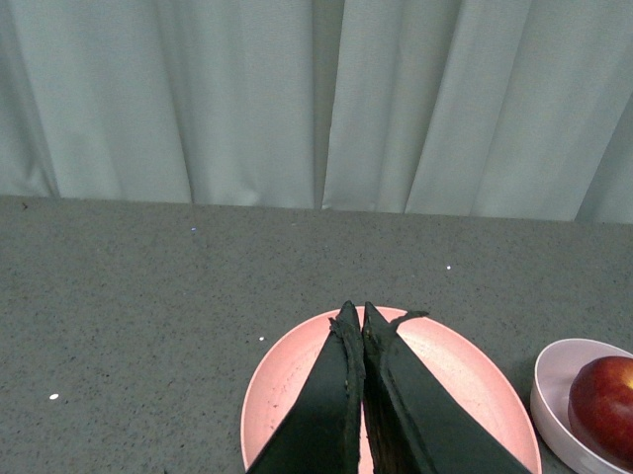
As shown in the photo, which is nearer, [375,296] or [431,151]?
[375,296]

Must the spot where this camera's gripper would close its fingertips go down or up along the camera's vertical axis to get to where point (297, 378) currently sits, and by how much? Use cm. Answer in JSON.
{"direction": "down", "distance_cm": 10.4}

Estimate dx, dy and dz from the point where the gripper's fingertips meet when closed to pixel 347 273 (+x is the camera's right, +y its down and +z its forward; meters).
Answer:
(0.029, 0.019, 0.391)

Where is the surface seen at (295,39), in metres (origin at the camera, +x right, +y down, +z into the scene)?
(-0.024, -0.242, 0.466)

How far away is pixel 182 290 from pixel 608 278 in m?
0.541

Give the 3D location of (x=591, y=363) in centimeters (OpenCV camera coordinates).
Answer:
(22.7, 9.9, 32.1)

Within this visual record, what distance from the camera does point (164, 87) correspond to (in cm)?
50.7

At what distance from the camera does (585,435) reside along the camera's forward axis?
0.305m

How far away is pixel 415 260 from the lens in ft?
1.707

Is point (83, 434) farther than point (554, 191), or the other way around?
point (554, 191)

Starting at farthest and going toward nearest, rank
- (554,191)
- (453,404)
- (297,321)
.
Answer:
(554,191) > (297,321) > (453,404)

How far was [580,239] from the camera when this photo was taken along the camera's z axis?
1.912 feet

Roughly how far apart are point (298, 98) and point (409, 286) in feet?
0.911

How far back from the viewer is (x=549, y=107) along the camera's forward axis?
50.9 cm

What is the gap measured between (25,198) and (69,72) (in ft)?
0.744

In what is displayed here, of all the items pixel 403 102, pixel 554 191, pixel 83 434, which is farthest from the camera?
pixel 554 191

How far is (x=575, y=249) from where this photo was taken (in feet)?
1.842

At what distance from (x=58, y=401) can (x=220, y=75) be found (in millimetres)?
401

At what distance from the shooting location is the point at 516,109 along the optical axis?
51.5cm

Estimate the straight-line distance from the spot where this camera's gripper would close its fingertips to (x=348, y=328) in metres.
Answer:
0.016

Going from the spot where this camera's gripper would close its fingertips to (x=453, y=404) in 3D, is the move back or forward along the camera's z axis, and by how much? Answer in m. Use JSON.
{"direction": "back", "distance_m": 0.035}

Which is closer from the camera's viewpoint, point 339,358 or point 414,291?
point 339,358

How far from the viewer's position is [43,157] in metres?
0.592

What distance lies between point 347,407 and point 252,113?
0.507 metres

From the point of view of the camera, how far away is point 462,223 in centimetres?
59.7

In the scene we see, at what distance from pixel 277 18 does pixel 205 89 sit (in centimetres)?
13.3

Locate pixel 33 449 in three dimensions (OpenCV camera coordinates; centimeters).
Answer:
(-22.2, 16.3, 30.8)
